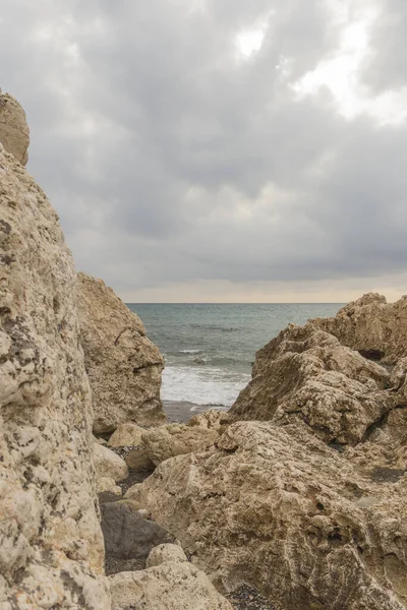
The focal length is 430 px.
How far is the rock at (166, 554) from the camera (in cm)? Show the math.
Opposite edges: (145, 563), (186, 557)
Real size ~ 38.3 cm
Size in pixels = sqrt((186 - 145)**2 + (563 - 557)**2) = 41 px
Distance from the camera = focal length * real size / size in pixels = 430 * 38.3 / 41 = 401.7 cm
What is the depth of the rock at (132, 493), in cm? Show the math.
Opposite edges: (138, 482), (138, 502)
Real size ~ 27.1 cm
Size in pixels = 502 - 482 = 20 px
Distance from the camera = focal length * real size / size in pixels = 430 * 27.1 / 20 = 582.6 cm
